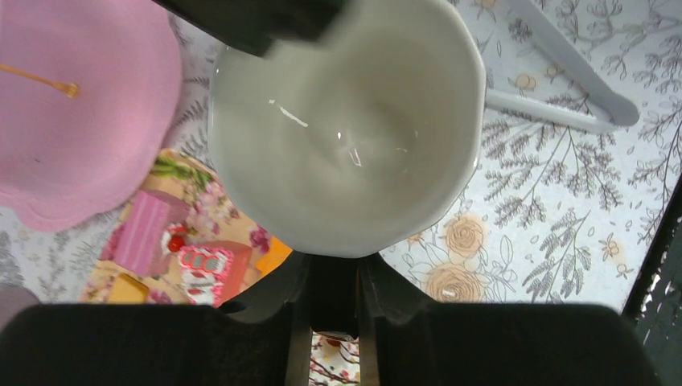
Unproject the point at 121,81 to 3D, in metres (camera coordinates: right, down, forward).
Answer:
(-0.203, -0.106, 0.314)

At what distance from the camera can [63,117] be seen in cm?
32.7

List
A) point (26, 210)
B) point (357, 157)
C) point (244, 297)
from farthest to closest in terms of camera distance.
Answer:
point (26, 210), point (357, 157), point (244, 297)

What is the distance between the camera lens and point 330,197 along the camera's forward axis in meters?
0.13

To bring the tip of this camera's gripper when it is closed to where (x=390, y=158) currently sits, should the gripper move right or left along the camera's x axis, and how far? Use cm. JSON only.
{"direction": "right", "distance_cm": 2.1}

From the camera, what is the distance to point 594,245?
9.36 inches

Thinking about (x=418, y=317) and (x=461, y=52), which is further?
(x=461, y=52)

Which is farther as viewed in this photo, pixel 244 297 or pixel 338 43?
pixel 338 43

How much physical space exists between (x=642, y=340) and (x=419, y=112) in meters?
0.24

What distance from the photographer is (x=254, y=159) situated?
11.7cm

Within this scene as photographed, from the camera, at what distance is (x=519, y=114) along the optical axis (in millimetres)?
249

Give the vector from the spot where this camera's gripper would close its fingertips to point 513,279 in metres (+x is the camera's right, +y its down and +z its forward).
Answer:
(0.126, 0.041, 0.099)

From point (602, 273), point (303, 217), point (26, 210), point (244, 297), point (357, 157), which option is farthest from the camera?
point (26, 210)

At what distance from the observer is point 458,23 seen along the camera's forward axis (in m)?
0.09

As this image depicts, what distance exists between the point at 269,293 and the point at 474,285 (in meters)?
0.21

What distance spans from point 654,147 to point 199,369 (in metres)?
0.30

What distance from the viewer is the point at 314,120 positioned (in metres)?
0.13

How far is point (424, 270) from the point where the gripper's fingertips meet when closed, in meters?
0.13

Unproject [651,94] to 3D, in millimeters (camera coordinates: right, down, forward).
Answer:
(209, -69, 231)

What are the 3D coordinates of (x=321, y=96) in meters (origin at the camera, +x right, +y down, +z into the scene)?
(-0.008, -0.038, 0.130)

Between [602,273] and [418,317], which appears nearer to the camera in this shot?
[418,317]

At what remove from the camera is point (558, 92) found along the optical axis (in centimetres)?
24.3

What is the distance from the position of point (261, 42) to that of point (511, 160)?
0.22m

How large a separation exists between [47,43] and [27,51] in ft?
0.08

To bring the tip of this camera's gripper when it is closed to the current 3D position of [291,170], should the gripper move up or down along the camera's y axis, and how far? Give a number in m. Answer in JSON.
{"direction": "up", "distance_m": 0.029}

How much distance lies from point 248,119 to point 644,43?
275mm

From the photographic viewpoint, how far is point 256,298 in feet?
0.26
